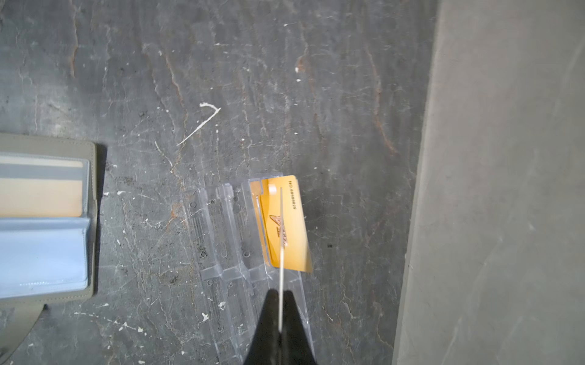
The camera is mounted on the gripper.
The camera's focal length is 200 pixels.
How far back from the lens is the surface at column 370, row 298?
~360 mm
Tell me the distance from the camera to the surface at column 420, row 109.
~384 mm
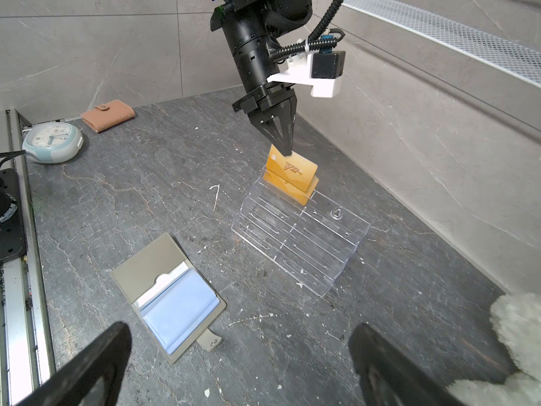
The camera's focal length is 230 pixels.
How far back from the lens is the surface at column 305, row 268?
~427 mm
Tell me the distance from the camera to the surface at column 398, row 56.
~519 mm
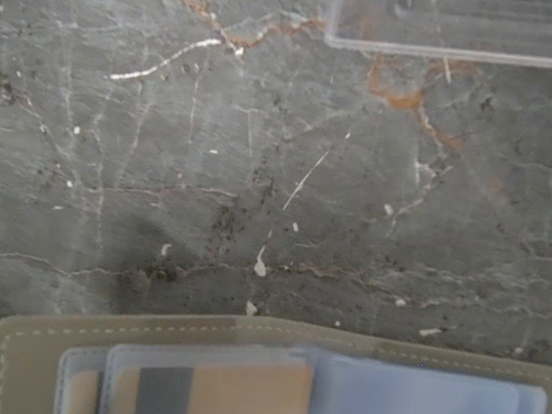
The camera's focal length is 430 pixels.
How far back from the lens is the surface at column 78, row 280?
~127 mm
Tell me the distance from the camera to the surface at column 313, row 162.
~125 mm
